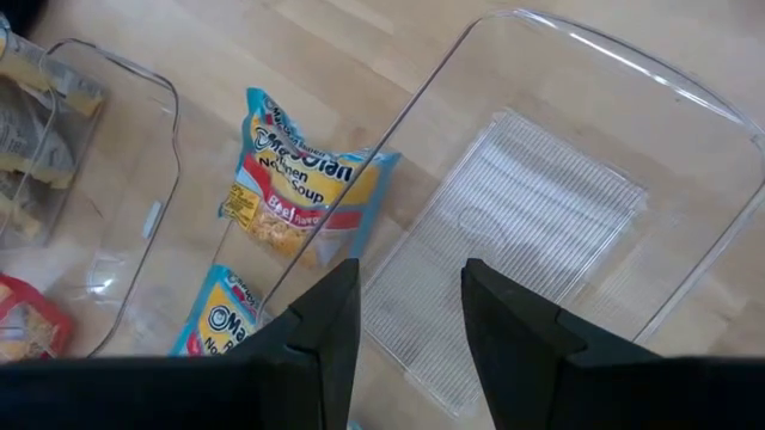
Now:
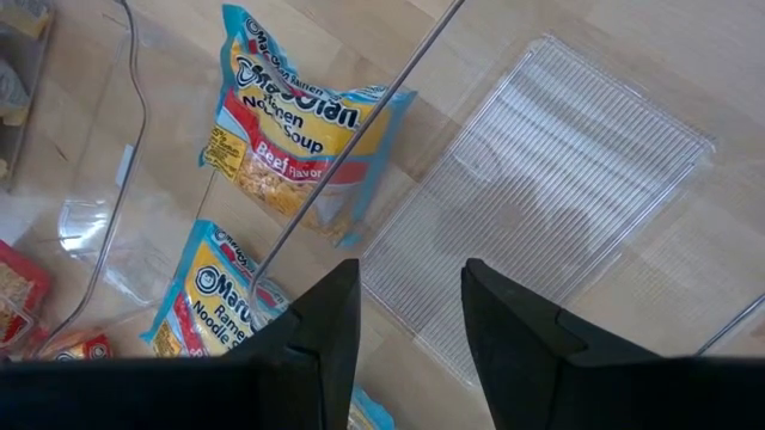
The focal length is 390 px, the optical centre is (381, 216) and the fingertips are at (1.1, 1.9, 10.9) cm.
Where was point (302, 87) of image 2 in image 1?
[308, 150]
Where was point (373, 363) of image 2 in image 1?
[366, 398]
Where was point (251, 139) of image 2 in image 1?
[264, 193]
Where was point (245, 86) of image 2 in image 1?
[261, 150]
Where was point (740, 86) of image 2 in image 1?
[662, 146]
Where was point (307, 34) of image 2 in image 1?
[313, 109]
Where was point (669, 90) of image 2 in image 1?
[608, 149]
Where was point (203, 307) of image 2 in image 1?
[214, 343]
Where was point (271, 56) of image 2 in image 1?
[284, 127]
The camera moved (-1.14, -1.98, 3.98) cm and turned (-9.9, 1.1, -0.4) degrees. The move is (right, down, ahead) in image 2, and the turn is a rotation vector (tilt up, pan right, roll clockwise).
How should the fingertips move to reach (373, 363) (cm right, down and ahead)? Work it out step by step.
Same point in image 1: (366, 398)
Lens distortion: small
Corrected for the turn = (366, 398) rotated by (9.9, -1.1, 0.4) degrees = (359, 321)
Parallax in y = 321 - 363 = -42 px
Pixels from centre = 321 - 216 = 105 px
Depth = (focal length × move down - pixels from centre × move ahead) / parallax = (390 × (-1.98) - 105 × 3.98) / (-42) = (-772.2 - 417.9) / (-42) = -1190.1 / (-42) = 28.3 cm
Right of the camera = (x - centre x) × depth / focal length = (373 - 381) × 28.3 / 390 = -0.6 cm
Down from the camera = (y - centre y) × depth / focal length = (363 - 216) × 28.3 / 390 = 10.7 cm
Offset = (right, down, depth) - fingertips = (-0.6, 10.7, 28.3) - (1.1, 1.9, 10.9) = (-1.7, 8.8, 17.4) cm
Would the fingertips close on that exact spot? no
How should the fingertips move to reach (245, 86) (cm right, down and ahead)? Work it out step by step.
Same point in image 1: (261, 150)
Lens distortion: small, but the parallax is too slight for a reliable depth
Depth by eye ≈ 24.1 cm
Right of the camera = (x - centre x) × depth / focal length = (245 - 381) × 24.1 / 390 = -8.4 cm
Down from the camera = (y - centre y) × depth / focal length = (86 - 216) × 24.1 / 390 = -8.0 cm
Offset = (right, down, depth) - fingertips = (-8.4, -8.0, 24.1) - (1.1, 1.9, 10.9) = (-9.5, -9.9, 13.2) cm
Would the fingertips close on that exact spot? no
